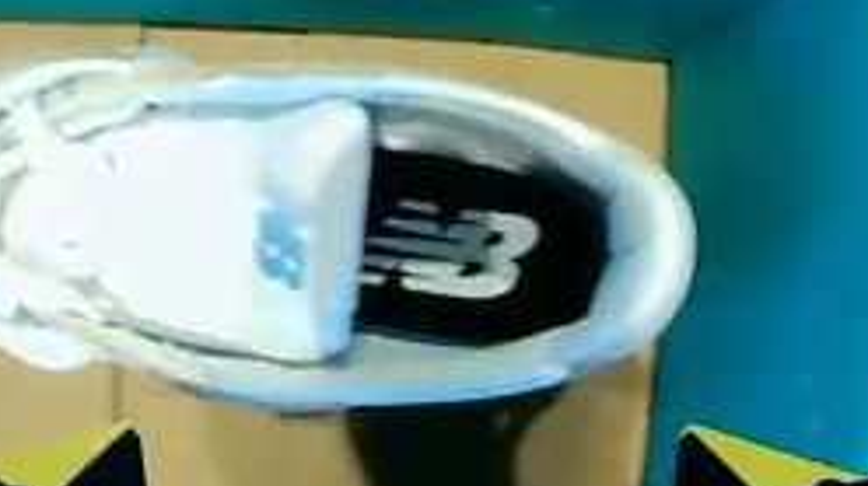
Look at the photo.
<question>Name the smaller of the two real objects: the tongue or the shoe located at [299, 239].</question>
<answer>the tongue</answer>
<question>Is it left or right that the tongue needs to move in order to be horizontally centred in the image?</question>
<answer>right</answer>
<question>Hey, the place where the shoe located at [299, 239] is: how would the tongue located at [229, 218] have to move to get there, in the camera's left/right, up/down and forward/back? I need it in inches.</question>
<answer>0.7in to the right, 0.2in down, 0.2in back</answer>
